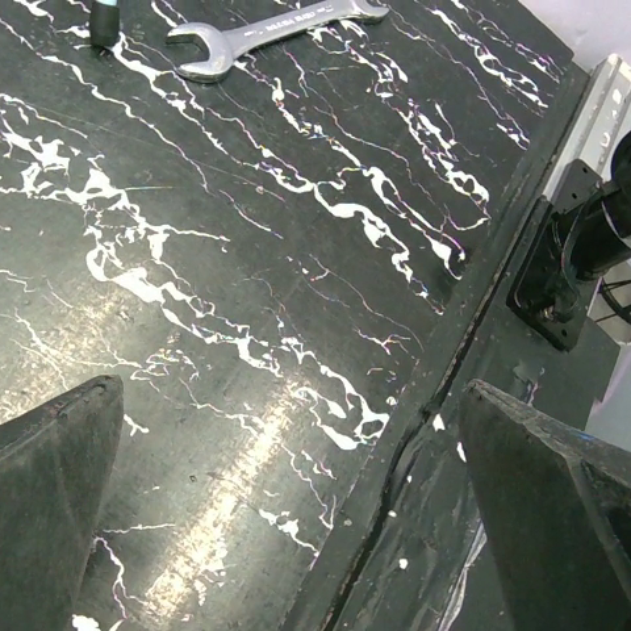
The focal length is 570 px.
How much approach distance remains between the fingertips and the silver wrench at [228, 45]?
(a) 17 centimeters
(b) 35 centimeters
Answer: (b)
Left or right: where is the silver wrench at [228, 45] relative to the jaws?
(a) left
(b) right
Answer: (a)
